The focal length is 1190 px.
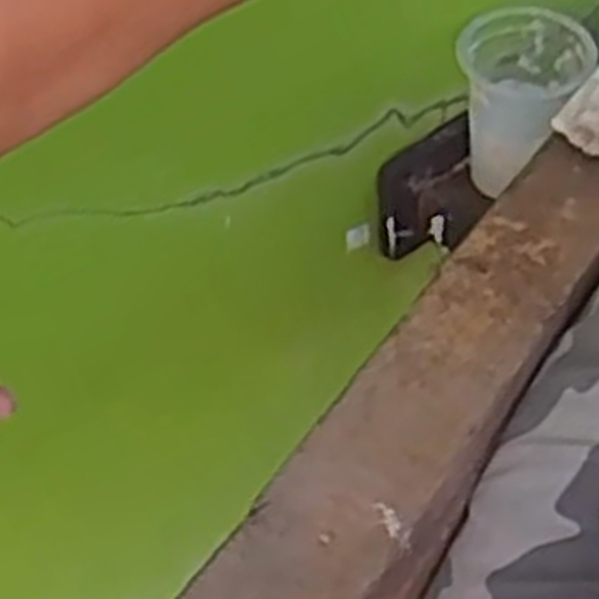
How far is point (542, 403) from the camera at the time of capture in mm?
494

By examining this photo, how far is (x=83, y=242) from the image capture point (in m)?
0.574

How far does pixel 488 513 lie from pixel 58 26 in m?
0.257

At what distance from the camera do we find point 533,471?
1.555ft

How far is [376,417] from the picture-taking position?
48.1 cm

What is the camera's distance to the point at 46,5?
33.4cm

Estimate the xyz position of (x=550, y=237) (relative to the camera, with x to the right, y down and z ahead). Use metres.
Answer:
(0.117, -0.029, 0.556)

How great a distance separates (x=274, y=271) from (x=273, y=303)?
0.087 ft

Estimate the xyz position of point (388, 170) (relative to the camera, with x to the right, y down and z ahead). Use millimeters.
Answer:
(52, -75, 697)

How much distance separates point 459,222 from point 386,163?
55 mm

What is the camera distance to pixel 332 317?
2.501 feet

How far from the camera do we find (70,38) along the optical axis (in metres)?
0.344

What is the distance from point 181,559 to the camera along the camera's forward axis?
2.771 feet

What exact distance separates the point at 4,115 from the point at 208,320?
34.1 cm

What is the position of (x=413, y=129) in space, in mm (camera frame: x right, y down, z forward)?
(66, -98, 693)

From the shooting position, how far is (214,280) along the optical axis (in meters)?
0.659

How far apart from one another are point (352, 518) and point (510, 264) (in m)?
0.158

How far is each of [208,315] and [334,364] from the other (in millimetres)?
151
